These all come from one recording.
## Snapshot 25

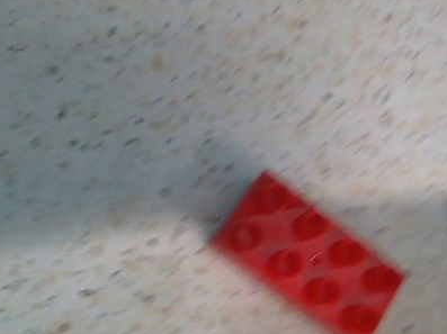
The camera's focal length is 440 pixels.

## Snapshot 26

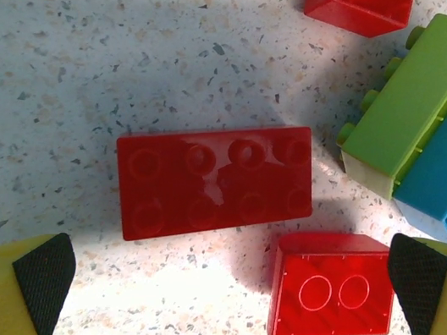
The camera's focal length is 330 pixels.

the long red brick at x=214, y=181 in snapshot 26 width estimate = 3.1 centimeters
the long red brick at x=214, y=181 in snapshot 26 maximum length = 6.2 centimeters
